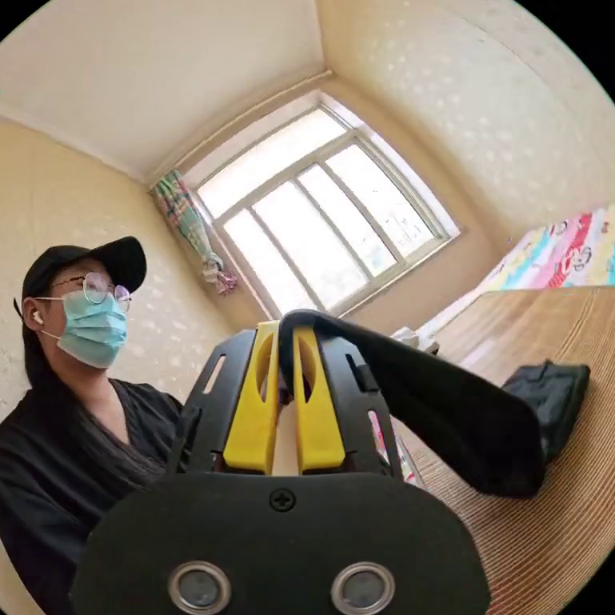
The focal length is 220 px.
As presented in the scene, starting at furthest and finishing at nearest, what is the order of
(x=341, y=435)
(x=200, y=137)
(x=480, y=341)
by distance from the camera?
1. (x=200, y=137)
2. (x=480, y=341)
3. (x=341, y=435)

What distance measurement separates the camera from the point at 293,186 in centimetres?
176.4

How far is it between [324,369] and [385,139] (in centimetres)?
212.9

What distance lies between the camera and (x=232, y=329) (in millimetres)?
1691

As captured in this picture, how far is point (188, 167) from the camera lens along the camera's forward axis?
1619 millimetres

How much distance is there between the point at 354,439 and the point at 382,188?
2.048 m

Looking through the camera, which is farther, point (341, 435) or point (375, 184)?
point (375, 184)

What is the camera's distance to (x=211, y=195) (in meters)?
1.831

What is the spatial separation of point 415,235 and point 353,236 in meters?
0.517

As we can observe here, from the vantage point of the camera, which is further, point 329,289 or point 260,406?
point 329,289

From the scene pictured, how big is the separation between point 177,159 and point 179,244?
33.10 inches

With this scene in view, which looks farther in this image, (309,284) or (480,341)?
(309,284)

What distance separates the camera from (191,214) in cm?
153.7

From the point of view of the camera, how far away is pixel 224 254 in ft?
5.522

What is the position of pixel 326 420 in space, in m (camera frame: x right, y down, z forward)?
(0.007, 0.037, 0.067)

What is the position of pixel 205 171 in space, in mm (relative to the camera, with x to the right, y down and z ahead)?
(-919, -1306, 1748)

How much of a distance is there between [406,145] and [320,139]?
0.746 m

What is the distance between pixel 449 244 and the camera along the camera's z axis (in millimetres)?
1454

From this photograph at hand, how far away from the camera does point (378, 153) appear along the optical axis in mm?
1661

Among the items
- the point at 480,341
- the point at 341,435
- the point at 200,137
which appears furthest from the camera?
the point at 200,137

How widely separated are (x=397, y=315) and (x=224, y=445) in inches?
62.60

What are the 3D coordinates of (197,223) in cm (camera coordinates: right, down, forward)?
(-84.2, -67.5, 154.1)

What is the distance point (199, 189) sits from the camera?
1840mm
